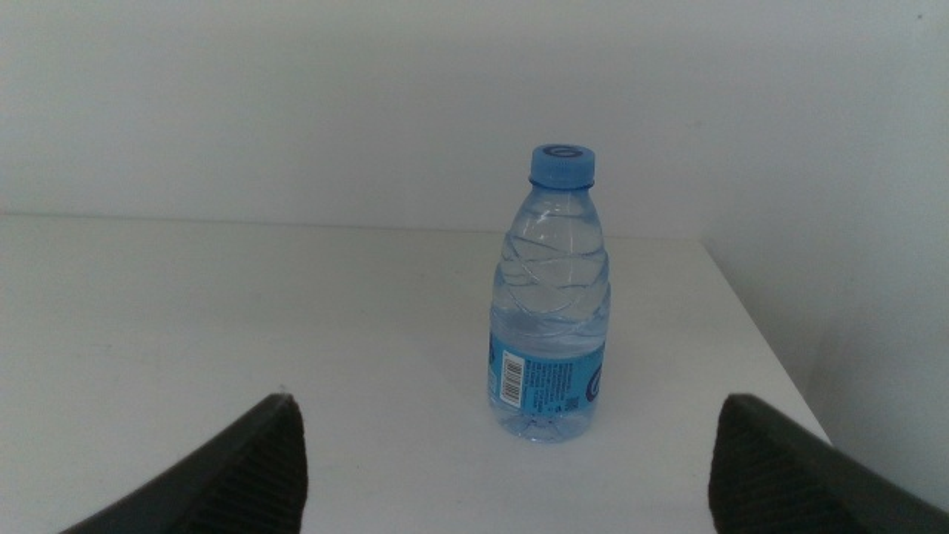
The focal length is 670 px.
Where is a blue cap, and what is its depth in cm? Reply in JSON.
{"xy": [561, 162], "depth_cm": 32.6}
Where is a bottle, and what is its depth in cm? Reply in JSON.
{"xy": [552, 273], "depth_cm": 34.4}
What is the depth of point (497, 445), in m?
0.377
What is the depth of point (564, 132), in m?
0.594
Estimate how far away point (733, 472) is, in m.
0.110
